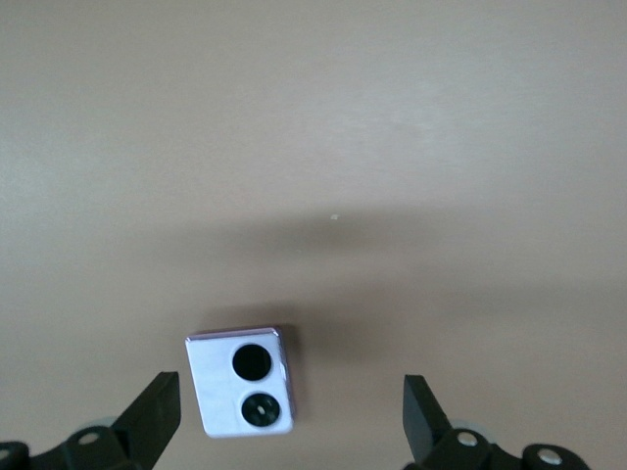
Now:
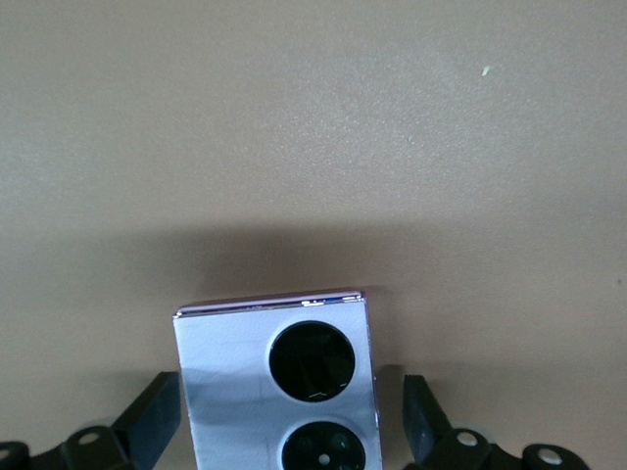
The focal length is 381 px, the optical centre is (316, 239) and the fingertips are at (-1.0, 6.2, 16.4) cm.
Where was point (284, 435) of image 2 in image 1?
[241, 398]
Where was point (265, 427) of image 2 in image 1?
[231, 394]
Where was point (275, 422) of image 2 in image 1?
[236, 392]
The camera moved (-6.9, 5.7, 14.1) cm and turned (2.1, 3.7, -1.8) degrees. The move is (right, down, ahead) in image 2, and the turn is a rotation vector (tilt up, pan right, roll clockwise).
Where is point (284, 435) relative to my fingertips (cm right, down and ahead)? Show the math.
Match in image 1: (241, 398)
Lens distortion: small
Corrected for the turn = (241, 398) rotated by (-2.1, -3.7, 1.8) degrees = (208, 414)
Parallax in x = 208 − 284 = -76 px
Pixels from centre = 208 − 316 = -108 px
Depth = (focal length × move right − pixels from centre × move ahead) ÷ parallax = (381 × (-6.9) − (-108) × 14.1) ÷ (-76) = (-2628.9 − (-1522.8)) ÷ (-76) = -1106.1 ÷ (-76) = 14.6 cm
Right of the camera = (x − centre x) × depth ÷ focal length = (284 − 316) × 14.6 ÷ 381 = -1.2 cm
Down from the camera = (y − centre y) × depth ÷ focal length = (435 − 239) × 14.6 ÷ 381 = 7.5 cm
From the fingertips = (right, down, depth) − fingertips = (-1.2, 7.5, 14.6) − (-1.0, 6.2, 16.4) = (-0.2, 1.3, -1.8) cm
Between the fingers? maybe
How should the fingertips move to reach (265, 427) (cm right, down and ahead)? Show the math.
Match in image 1: (231, 394)
Lens distortion: small
Corrected for the turn = (231, 394) rotated by (-2.1, -3.7, 1.8) degrees = (198, 410)
Parallax in x = 198 − 265 = -67 px
Pixels from centre = 198 − 316 = -118 px
Depth = (focal length × move right − pixels from centre × move ahead) ÷ parallax = (381 × (-6.9) − (-118) × 14.1) ÷ (-67) = (-2628.9 − (-1663.8)) ÷ (-67) = -965.1 ÷ (-67) = 14.4 cm
Right of the camera = (x − centre x) × depth ÷ focal length = (265 − 316) × 14.4 ÷ 381 = -1.9 cm
Down from the camera = (y − centre y) × depth ÷ focal length = (427 − 239) × 14.4 ÷ 381 = 7.1 cm
From the fingertips = (right, down, depth) − fingertips = (-1.9, 7.1, 14.4) − (-1.0, 6.2, 16.4) = (-0.9, 0.9, -2.0) cm
Between the fingers? yes
